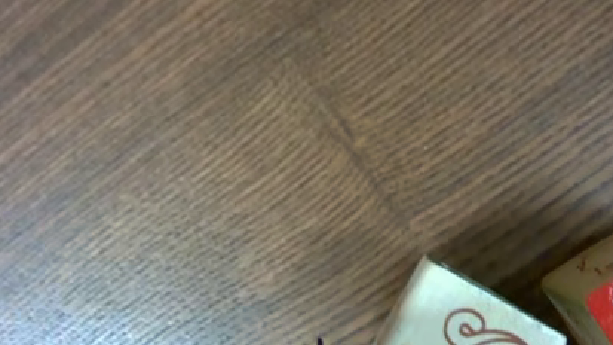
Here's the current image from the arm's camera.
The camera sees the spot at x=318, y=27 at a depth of 13.5 centimeters.
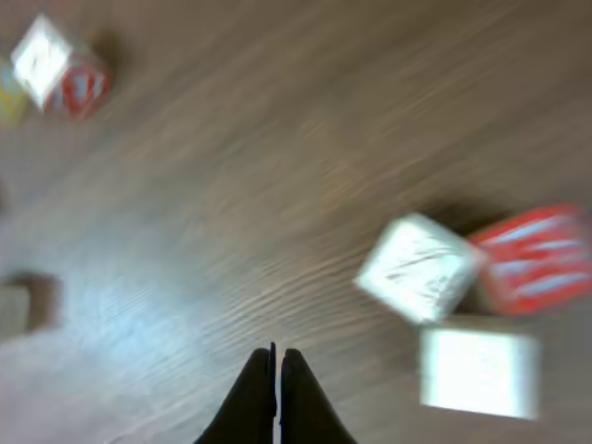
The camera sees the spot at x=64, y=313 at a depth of 22.4 centimeters.
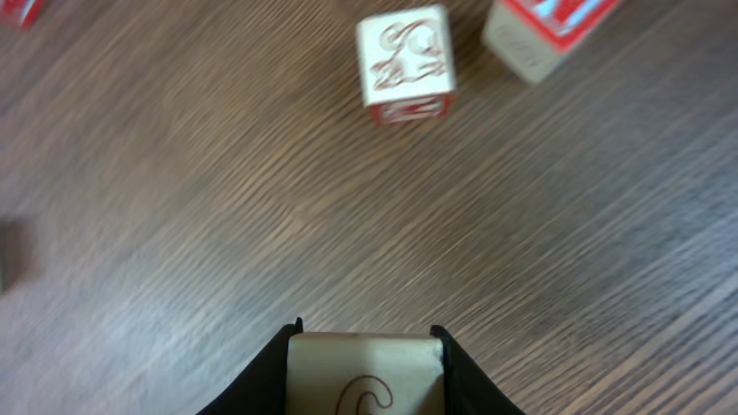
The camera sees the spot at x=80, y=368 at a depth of 17.7 centimeters.
